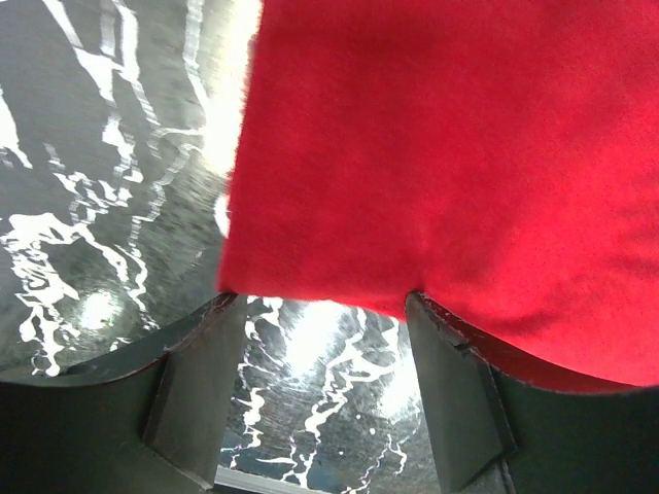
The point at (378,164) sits 5 inches from the camera.
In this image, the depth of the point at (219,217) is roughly 6 inches.
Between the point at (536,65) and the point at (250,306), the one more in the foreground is the point at (536,65).
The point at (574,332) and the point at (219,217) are 5 inches apart.
